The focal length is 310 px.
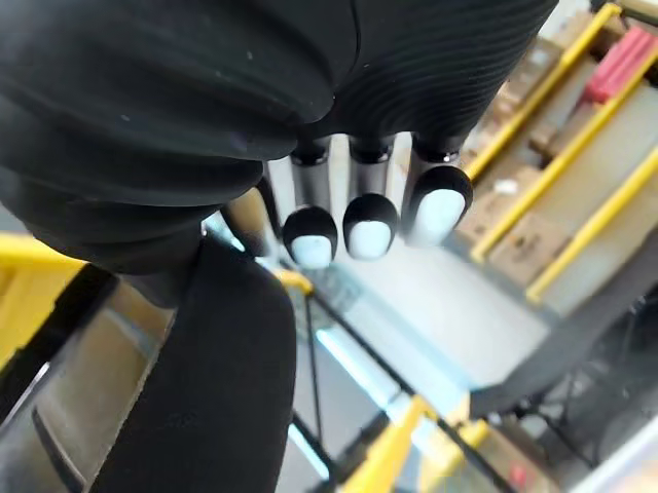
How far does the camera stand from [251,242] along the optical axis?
11.0 centimetres

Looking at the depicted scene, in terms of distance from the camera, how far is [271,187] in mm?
107

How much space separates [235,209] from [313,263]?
1.49 inches

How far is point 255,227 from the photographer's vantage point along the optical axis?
107 millimetres

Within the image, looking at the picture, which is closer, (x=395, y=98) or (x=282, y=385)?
(x=395, y=98)

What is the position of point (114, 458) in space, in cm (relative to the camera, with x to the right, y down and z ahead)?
(-4.8, 4.6, 7.2)

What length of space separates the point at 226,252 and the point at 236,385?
1.66 inches

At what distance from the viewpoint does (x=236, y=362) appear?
9.4 cm

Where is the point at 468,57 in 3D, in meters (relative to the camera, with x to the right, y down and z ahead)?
(0.029, -0.040, 0.062)

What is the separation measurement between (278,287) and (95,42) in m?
0.083

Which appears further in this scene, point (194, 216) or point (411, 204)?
point (411, 204)

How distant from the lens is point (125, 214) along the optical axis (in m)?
0.062

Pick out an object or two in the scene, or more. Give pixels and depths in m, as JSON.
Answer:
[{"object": "housing", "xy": [207, 390], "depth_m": 0.087}]

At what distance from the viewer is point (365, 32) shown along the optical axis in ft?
0.175

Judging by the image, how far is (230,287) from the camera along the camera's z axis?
101 millimetres

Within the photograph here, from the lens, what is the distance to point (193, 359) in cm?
8.8

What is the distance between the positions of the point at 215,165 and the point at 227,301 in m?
0.051
